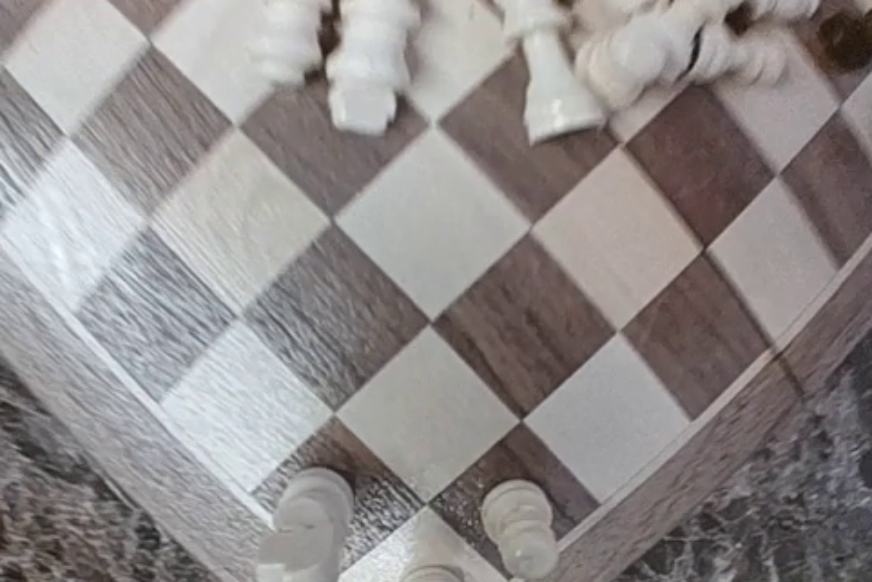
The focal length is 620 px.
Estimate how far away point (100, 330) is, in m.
0.136
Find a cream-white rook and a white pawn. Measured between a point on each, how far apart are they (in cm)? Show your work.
Cream-white rook: pixel (287, 51), depth ≈ 11.0 cm
White pawn: pixel (298, 564), depth ≈ 10.9 cm
Gap in the image plane ≈ 9.8 cm
Depth gap = 11.0 - 10.9 = 0.1 cm
Distance = sqrt(gap in the image plane^2 + depth gap^2) = sqrt(9.8^2 + 0.1^2) = 9.8 cm
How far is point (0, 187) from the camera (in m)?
0.129
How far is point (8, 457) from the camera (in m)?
0.170
